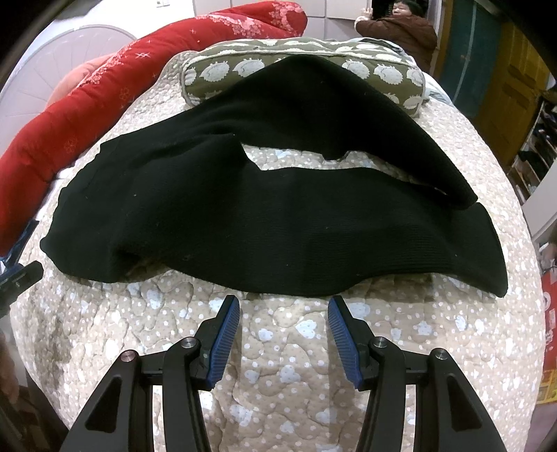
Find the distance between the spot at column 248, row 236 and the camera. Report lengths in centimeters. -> 14 cm
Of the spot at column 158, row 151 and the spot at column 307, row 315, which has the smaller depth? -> the spot at column 307, row 315
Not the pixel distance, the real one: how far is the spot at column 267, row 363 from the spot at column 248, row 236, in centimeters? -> 8 cm
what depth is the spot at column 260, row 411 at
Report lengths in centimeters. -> 10 cm
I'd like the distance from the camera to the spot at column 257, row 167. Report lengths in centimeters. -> 18 cm
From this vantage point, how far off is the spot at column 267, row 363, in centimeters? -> 11 cm
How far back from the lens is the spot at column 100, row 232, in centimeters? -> 13 cm
